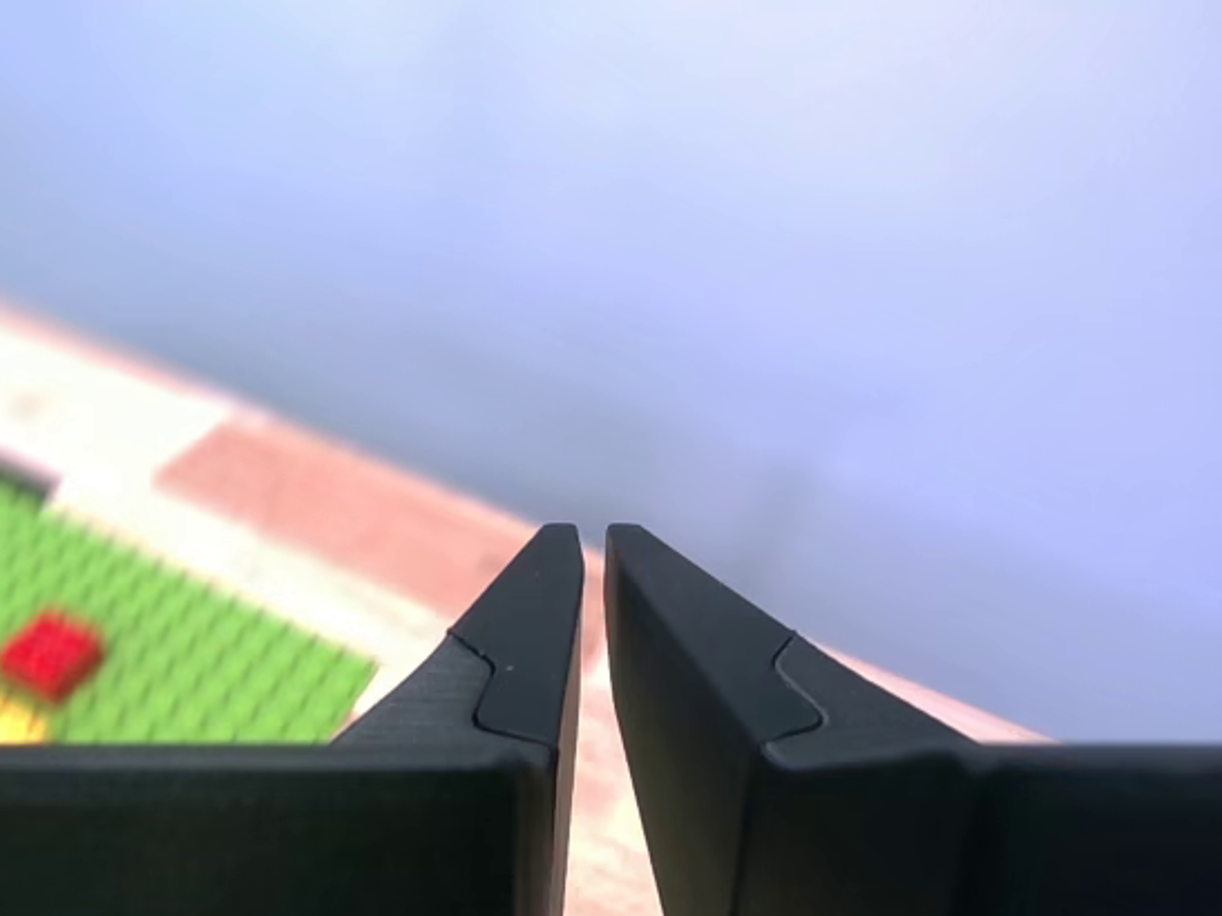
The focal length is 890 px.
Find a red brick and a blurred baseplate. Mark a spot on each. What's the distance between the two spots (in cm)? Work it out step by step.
Red brick: at (50, 653), depth ≈ 39.7 cm
Blurred baseplate: at (175, 640), depth ≈ 43.6 cm
Offset in the image plane ≈ 4.2 cm
Depth offset = 43.6 − 39.7 = 3.9 cm
Distance = √(offset in the image plane² + depth offset²) = √(4.2² + 3.9²) = 5.7 cm
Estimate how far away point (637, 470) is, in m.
1.148
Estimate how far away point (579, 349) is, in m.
1.096
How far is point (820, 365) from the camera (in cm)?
98.7
